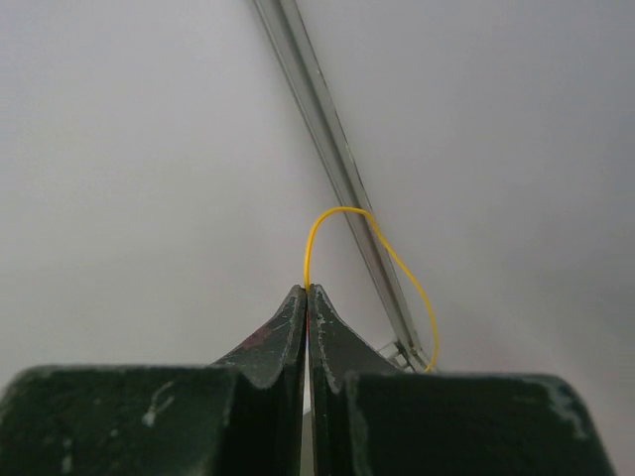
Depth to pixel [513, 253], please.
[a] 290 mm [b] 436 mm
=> a
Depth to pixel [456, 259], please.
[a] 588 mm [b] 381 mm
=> b
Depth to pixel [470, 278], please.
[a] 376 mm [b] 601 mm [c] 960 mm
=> a
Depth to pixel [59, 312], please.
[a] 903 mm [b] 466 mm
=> b
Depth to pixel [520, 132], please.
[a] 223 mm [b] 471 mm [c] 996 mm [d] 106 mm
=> a
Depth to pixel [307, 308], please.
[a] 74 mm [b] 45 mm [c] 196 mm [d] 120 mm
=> d
